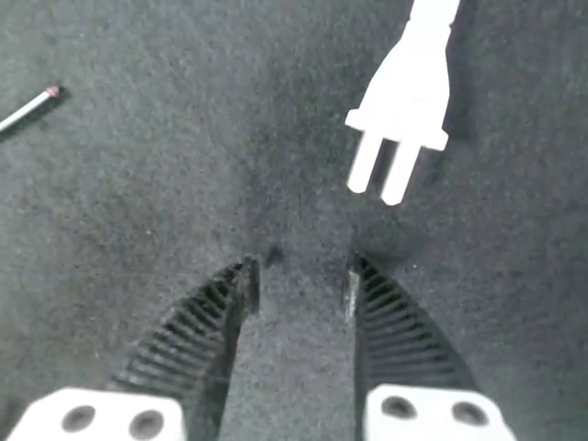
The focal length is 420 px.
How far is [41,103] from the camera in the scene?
0.371 feet

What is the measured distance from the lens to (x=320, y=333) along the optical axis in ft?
0.414

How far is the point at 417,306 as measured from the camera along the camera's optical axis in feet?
0.339

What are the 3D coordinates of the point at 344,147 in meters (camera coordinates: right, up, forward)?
(0.014, 0.017, 0.109)

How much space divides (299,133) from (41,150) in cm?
7.2

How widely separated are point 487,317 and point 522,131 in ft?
0.171

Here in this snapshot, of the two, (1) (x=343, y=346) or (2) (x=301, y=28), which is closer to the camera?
(2) (x=301, y=28)

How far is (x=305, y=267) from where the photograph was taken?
0.120 metres

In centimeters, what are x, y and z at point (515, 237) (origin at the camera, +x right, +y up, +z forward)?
(6.0, -0.6, 11.1)

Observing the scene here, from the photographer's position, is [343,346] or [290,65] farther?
[343,346]

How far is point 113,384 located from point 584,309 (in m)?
0.121

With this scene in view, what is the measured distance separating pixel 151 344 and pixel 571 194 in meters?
0.109

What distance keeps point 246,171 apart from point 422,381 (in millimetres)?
66

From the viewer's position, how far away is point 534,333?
11.9cm

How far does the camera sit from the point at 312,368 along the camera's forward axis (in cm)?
13.0

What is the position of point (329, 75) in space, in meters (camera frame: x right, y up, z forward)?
(0.010, 0.034, 0.103)

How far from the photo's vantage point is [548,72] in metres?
0.098

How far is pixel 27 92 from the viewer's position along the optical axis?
0.112 meters

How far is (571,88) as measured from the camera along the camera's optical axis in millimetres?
99

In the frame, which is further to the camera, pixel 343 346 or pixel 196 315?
pixel 343 346

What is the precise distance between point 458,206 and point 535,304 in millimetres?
37
